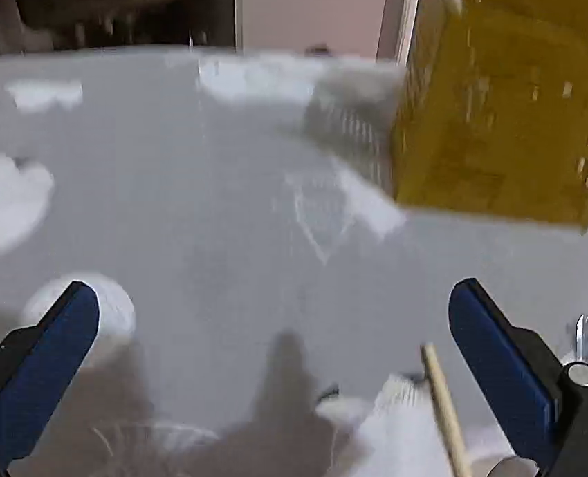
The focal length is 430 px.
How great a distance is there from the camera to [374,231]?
0.245m

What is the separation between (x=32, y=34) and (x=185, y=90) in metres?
0.819

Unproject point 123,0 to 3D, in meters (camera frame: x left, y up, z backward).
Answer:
(0.390, 0.532, -0.807)

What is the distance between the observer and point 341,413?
17.9 centimetres

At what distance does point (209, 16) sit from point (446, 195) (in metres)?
1.037

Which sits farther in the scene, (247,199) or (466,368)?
(247,199)

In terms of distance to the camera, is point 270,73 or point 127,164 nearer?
point 127,164

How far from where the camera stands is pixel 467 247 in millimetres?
242

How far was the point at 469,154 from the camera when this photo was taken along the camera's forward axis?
8.88 inches

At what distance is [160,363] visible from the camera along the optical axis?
18.6cm

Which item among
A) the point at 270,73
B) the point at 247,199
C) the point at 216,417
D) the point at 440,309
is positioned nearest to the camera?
the point at 216,417

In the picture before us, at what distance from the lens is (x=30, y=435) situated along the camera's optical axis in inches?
2.62

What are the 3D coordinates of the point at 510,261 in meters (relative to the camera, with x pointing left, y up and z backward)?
(-0.131, -0.018, -0.236)

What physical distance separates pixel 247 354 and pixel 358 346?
52 mm

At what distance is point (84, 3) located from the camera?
0.761 m

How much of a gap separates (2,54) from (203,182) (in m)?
0.776

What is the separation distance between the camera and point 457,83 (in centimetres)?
19.3
